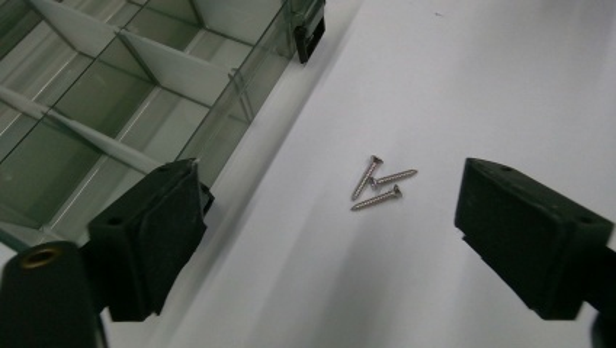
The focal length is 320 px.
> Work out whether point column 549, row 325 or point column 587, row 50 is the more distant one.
point column 587, row 50
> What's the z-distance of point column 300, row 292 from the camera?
roughly 5.3 in
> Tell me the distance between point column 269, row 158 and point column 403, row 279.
roughly 3.3 in
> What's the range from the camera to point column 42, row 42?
roughly 7.7 in
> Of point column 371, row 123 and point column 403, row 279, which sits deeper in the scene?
point column 371, row 123
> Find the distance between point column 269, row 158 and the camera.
roughly 6.3 in
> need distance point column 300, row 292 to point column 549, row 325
roughly 4.1 in
